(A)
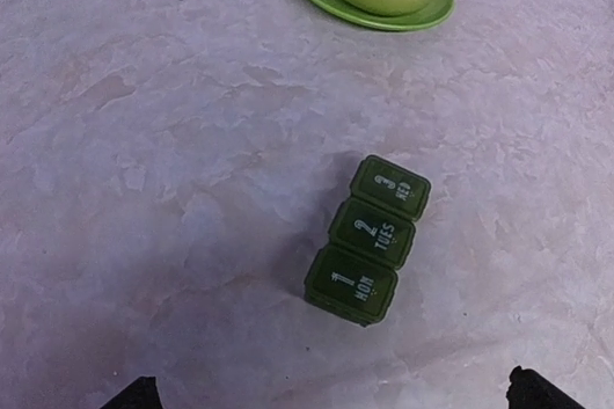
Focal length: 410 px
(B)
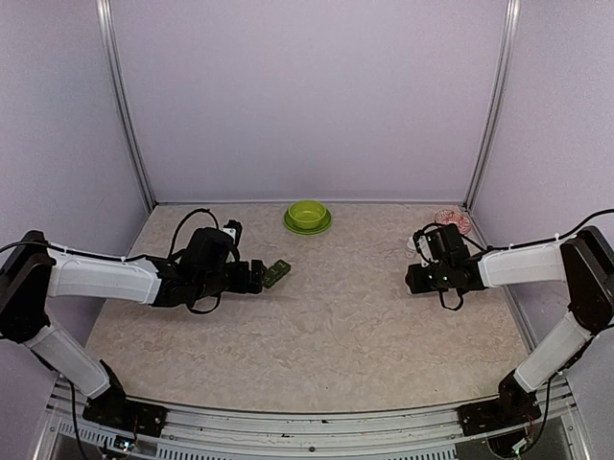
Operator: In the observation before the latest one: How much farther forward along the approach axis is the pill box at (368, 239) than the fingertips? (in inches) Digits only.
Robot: 4.4
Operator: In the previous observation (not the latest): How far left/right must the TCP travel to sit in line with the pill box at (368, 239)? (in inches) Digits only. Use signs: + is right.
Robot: 0.7
